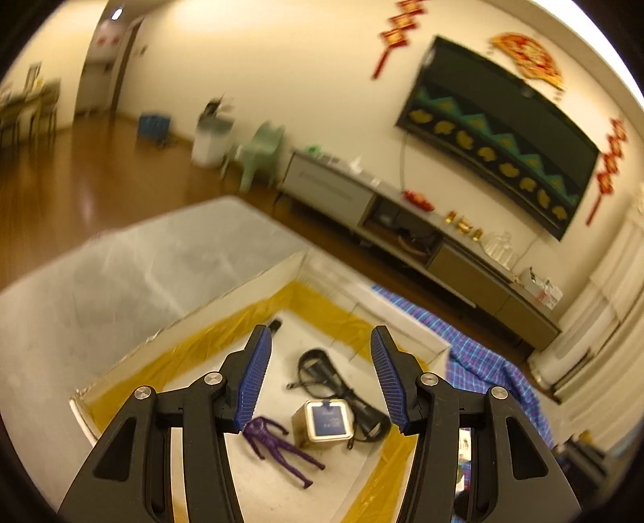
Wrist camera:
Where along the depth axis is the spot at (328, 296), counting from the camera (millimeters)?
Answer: The spot at (328, 296) sits about 321 millimeters away.
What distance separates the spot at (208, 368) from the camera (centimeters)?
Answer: I'd estimate 25.4 centimeters.
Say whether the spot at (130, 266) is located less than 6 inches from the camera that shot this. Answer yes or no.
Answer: No
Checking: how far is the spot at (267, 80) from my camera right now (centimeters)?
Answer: Around 165.0 centimeters.
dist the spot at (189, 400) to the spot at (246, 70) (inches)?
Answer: It comes to 99.3 inches.
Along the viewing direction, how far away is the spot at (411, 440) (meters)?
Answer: 0.185 meters.
